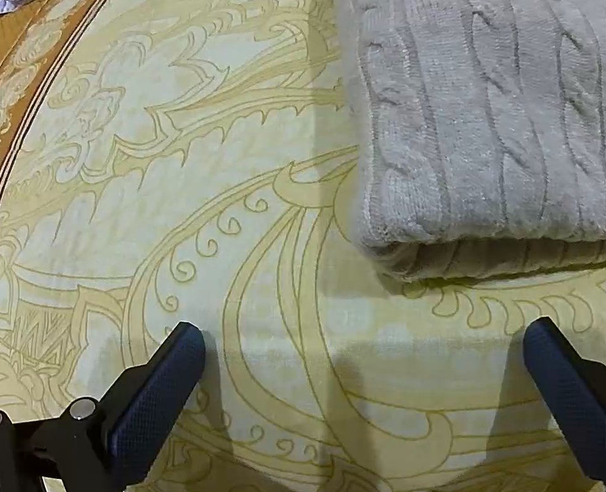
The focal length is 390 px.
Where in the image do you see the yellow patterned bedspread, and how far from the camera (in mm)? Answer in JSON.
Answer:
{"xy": [180, 197], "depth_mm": 133}

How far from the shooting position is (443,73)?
0.081 metres

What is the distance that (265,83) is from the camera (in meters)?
0.146

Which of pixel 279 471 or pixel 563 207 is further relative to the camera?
pixel 279 471

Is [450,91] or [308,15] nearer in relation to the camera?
[450,91]

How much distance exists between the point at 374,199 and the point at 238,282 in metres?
0.057

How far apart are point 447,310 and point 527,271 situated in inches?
1.14

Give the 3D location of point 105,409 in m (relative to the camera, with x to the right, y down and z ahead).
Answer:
(-0.045, 0.036, 0.072)

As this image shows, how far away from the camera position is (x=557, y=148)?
0.077 meters

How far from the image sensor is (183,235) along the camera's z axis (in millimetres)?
127

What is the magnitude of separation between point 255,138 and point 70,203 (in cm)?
8.9

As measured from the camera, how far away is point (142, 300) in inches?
4.80

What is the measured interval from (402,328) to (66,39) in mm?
284

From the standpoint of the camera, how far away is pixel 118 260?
129 mm

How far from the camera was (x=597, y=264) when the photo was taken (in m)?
0.101

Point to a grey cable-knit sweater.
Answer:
(566, 104)

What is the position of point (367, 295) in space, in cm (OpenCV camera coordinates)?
(1.9, 1.5, 11.1)

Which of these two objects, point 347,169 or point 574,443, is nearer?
point 574,443

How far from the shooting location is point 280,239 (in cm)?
12.1
